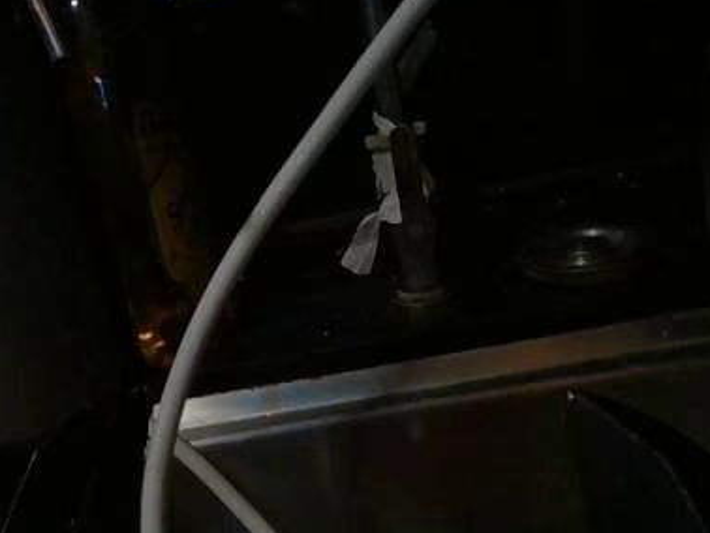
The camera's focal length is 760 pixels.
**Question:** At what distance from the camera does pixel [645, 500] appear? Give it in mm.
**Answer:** Depth: 87 mm.

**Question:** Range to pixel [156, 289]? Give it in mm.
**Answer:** Approximately 440 mm.

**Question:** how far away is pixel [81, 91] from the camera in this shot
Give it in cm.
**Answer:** Roughly 39.8 cm from the viewpoint.

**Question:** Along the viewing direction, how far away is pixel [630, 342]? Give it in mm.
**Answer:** It's roughly 427 mm from the lens.

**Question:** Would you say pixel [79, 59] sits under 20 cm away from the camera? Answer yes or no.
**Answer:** no

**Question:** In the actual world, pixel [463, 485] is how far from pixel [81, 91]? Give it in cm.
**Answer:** I'd say 30.0 cm.

